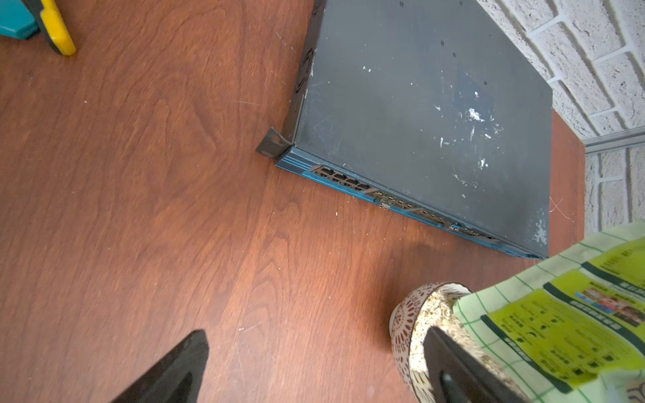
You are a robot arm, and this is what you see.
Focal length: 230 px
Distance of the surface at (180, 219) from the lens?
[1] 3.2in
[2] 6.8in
2
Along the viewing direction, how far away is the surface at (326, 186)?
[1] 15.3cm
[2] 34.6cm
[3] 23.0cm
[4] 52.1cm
3
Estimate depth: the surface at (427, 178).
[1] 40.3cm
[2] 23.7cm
2
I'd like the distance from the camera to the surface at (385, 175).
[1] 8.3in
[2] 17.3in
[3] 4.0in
1
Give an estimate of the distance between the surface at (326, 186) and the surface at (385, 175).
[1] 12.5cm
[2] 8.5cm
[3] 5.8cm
3
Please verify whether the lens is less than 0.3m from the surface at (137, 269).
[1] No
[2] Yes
2
